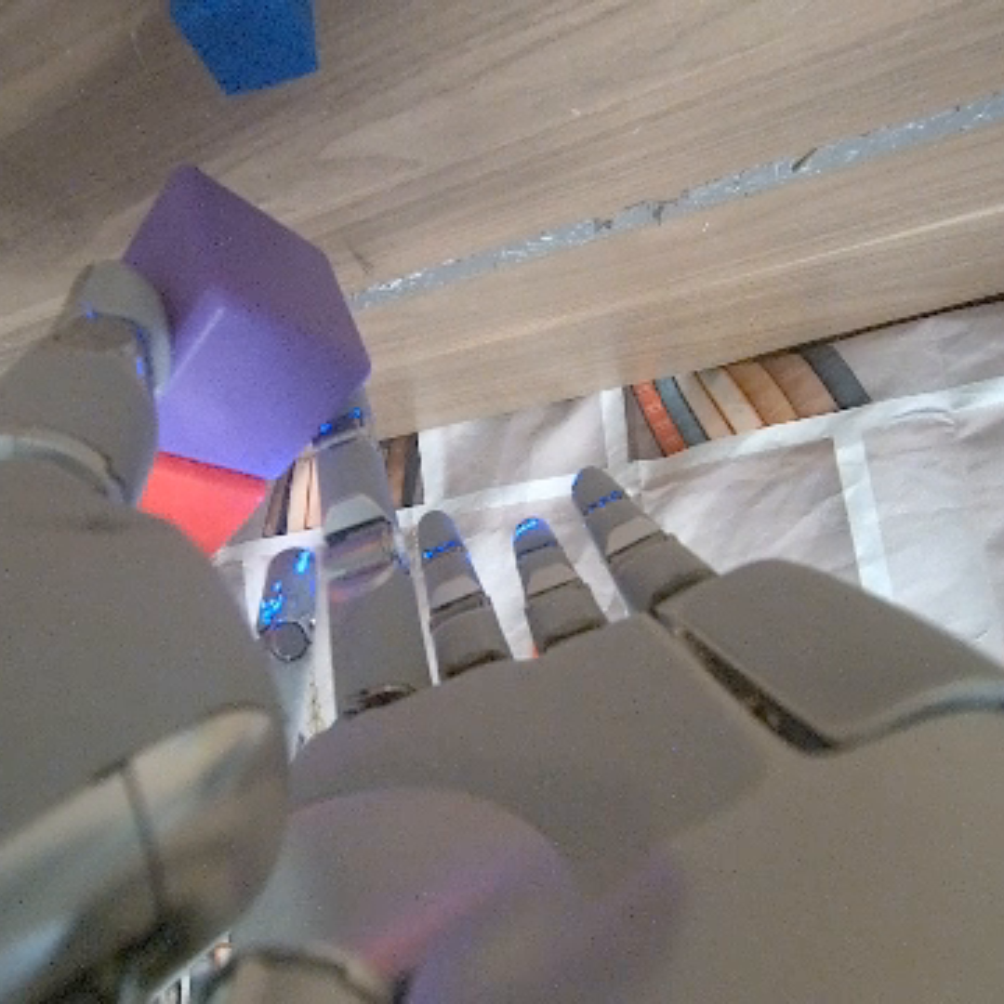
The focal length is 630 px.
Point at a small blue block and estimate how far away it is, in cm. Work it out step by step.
Position in the image: (238, 51)
Edge pixels: (193, 47), (313, 47)
Size in pixels = 313 - 193 = 120 px
Actual size ≈ 2.8 cm
Distance from the camera = focal length × actual size / size in pixels = 630 × 2.8 / 120 = 14.7 cm
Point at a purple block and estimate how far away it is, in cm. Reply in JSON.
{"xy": [269, 350], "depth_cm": 13.0}
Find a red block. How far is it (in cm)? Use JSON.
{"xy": [202, 497], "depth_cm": 14.7}
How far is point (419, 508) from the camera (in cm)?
59.8
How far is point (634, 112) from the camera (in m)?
0.222
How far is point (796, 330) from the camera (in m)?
0.453
